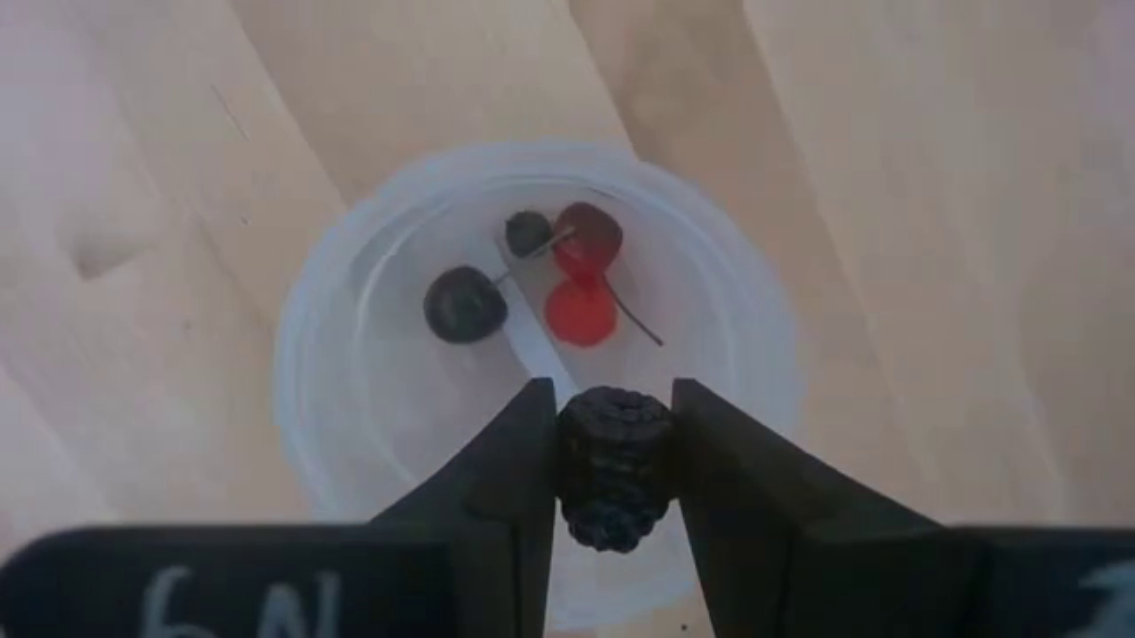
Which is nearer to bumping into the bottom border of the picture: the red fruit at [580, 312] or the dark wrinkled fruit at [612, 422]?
the dark wrinkled fruit
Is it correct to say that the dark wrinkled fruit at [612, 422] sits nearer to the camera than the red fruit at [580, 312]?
yes
